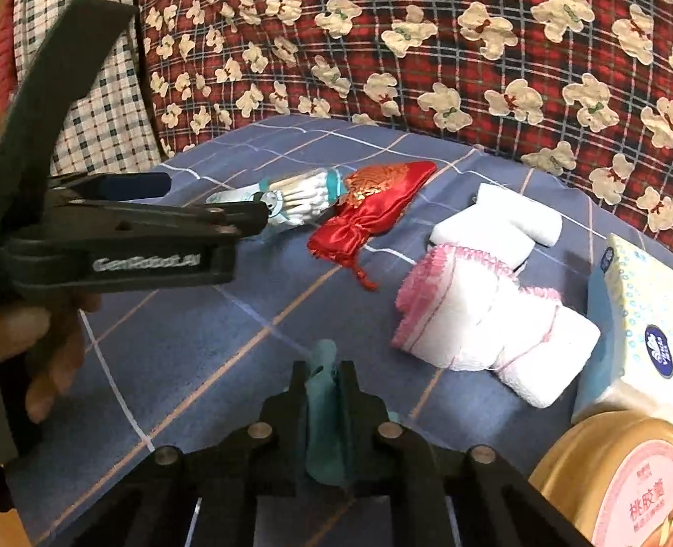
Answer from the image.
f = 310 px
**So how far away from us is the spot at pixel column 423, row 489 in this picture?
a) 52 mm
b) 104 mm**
a

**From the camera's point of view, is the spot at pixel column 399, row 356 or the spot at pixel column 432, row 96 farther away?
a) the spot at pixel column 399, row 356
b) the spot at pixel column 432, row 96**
b

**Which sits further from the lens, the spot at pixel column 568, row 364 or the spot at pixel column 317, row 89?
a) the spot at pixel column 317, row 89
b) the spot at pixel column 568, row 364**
a

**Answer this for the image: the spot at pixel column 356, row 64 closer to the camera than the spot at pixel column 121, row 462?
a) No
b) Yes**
a

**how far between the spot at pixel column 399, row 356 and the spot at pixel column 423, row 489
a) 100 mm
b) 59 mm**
a

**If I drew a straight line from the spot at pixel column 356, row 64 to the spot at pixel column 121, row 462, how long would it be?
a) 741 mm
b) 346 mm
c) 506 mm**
c

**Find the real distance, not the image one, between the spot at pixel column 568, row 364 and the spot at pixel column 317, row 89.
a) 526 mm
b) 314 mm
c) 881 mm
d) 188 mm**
a

